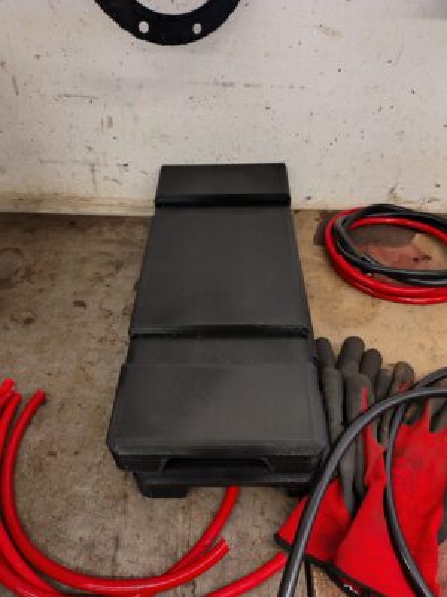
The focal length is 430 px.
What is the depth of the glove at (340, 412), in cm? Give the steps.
Endpoints: (373, 348), (287, 549)
Actual span ≈ 22.9 cm
Span in the image = √((373 − 287)² + (549 − 348)²) = 219 px
Distance from the camera = focal length × actual span / span in the image = 430 × 22.9 / 219 = 45.0 cm
